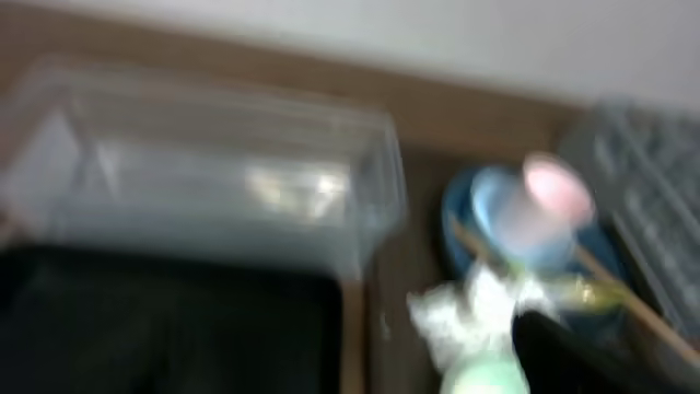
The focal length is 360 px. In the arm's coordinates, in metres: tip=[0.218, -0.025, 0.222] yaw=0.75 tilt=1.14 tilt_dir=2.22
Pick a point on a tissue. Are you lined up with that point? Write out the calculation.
Tissue: pixel (465, 317)
Spot straight below the gripper: below the image
Error right in the image: about 0.157 m
Error up in the image: about 0.088 m
Image right, in the arm's axes = (cos(yaw), sin(yaw)) = (cos(0.75), sin(0.75)) = (0.732, 0.682)
Image up, in the arm's axes = (-sin(yaw), cos(yaw)) = (-0.682, 0.732)
Move = error right * image right + error up * image up = 0.157 * (0.732, 0.682) + 0.088 * (-0.682, 0.732) = (0.055, 0.171) m
New position = tip + move = (0.218, -0.025) + (0.055, 0.171) = (0.273, 0.146) m
Distance to move = sqrt(0.055^2 + 0.171^2) = 0.180 m
Lined up (within 0.02 m)? 0.180 >= 0.02, so no
